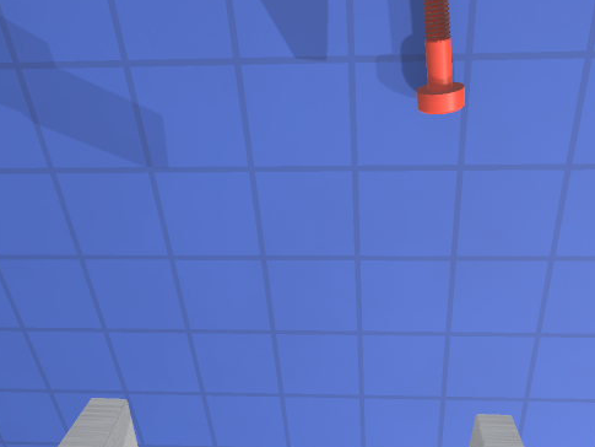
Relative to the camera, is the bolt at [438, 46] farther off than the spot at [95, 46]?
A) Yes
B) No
B) No
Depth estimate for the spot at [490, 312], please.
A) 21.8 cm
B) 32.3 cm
A) 21.8 cm
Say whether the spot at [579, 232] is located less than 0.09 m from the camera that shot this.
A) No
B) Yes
A) No
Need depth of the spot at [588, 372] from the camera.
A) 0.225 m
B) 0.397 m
A) 0.225 m
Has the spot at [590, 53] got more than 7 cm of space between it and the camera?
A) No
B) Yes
B) Yes
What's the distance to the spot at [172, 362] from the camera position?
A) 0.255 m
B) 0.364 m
A) 0.255 m
